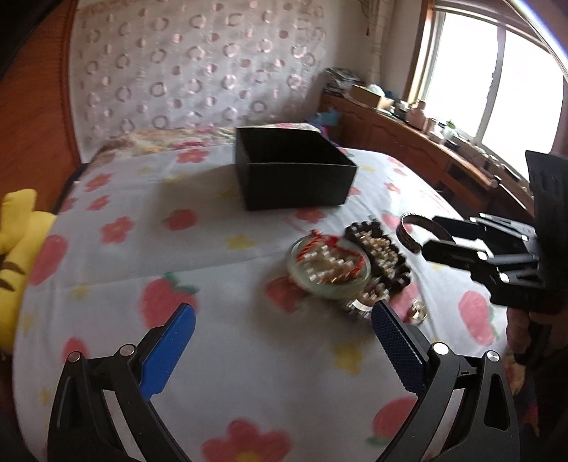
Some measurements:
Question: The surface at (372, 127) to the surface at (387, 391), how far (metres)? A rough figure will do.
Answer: 1.79 m

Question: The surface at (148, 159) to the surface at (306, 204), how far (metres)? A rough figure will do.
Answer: 0.28 m

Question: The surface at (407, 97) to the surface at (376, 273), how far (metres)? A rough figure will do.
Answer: 2.07 m

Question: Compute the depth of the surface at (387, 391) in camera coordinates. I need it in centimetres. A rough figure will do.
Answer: 12 cm

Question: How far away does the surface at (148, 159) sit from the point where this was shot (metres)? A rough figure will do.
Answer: 0.30 m

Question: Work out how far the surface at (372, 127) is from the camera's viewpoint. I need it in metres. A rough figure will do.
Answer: 1.46 m

